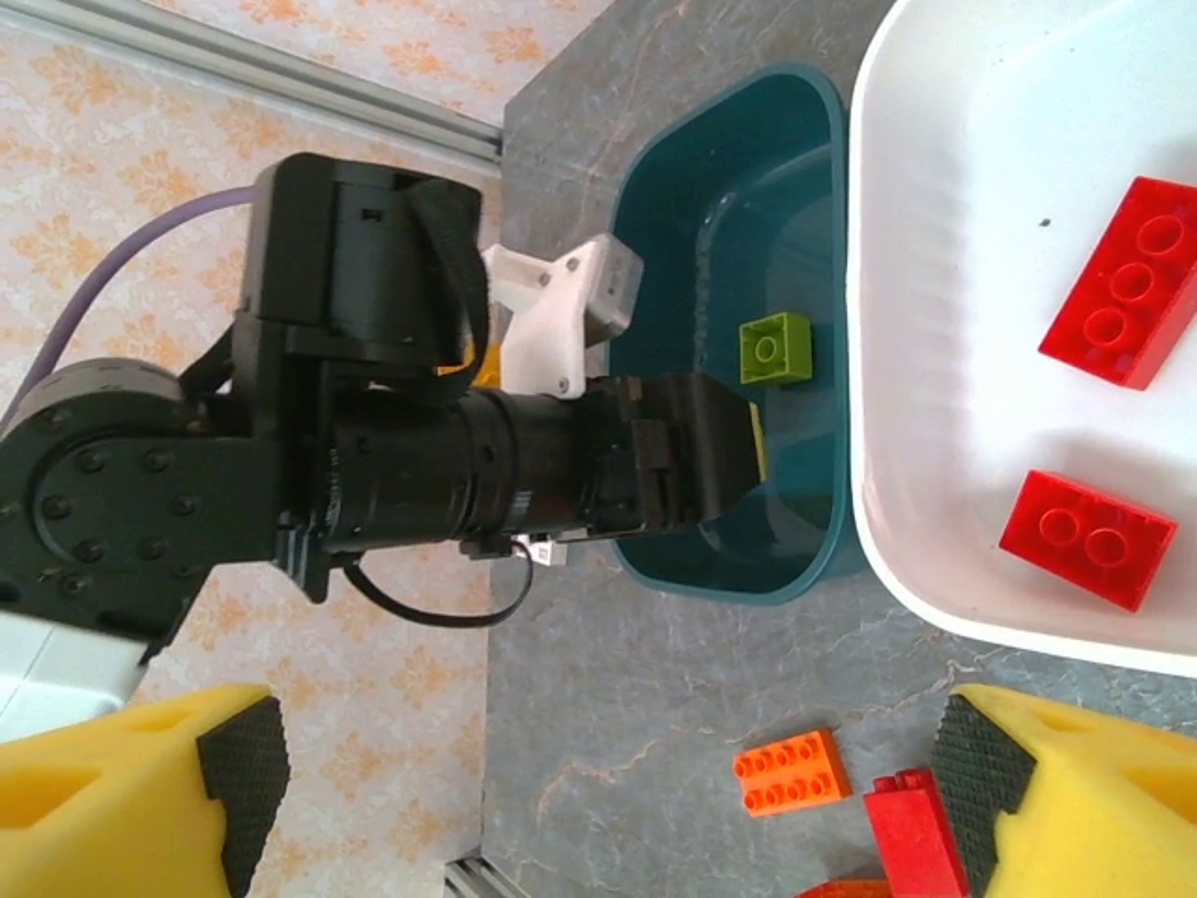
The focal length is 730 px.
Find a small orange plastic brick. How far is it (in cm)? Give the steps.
Location: (792, 775)
Endpoints: (781, 742), (800, 808)
Apparent size = √((800 - 781)² + (808 - 742)²) = 69 px
True size ≈ 3.3 cm
Depth = focal length × true size / apparent size = 730 × 3.3 / 69 = 34.9 cm
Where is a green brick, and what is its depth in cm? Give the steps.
Location: (775, 345)
Endpoints: (774, 315), (777, 384)
Apparent size = √((777 - 774)² + (384 - 315)²) = 69 px
True size ≈ 3.6 cm
Depth = focal length × true size / apparent size = 730 × 3.6 / 69 = 38.1 cm
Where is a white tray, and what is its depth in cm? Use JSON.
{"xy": [1007, 116], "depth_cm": 29.9}
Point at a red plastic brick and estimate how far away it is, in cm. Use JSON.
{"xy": [1128, 309], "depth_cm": 24.3}
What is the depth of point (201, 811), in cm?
7.5
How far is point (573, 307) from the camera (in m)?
0.29
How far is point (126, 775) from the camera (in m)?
0.07
